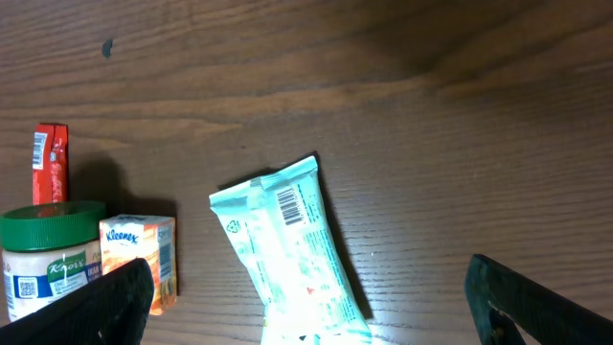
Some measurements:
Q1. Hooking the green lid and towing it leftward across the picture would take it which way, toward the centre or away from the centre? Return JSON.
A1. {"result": "away from the centre"}

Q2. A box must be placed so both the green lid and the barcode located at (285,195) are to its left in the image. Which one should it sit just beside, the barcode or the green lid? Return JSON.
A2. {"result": "the barcode"}

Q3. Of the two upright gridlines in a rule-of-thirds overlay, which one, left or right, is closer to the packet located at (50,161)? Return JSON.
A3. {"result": "left"}

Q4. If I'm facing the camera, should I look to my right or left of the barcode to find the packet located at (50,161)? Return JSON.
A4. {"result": "right"}

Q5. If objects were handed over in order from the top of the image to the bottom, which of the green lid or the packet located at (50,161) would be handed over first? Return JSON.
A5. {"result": "the packet"}

